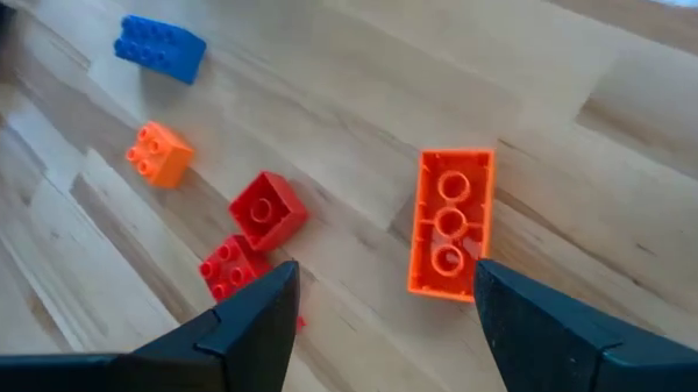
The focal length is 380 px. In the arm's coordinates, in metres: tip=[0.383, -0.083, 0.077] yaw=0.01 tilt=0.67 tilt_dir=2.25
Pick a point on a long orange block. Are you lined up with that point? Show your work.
Long orange block: pixel (451, 225)
Spot straight below the gripper: (443, 273)
Error right in the picture ≈ 0.004 m
Error up in the picture ≈ 0.021 m
Picture right, in the arm's axes = (cos(yaw), sin(yaw)) = (cos(0.01), sin(0.01)) = (1.000, 0.010)
Picture up, in the arm's axes = (-sin(yaw), cos(yaw)) = (-0.010, 1.000)
Move = error right × picture right + error up × picture up = 0.004 × (1.000, 0.010) + 0.021 × (-0.010, 1.000) = (0.004, 0.021) m
Goal = tip + move = (0.383, -0.083) + (0.004, 0.021) = (0.387, -0.062) m
Distance to move = √(0.004² + 0.021²) = 0.021 m
Lined up (within 0.02 m)? 0.021 ≥ 0.02, so no
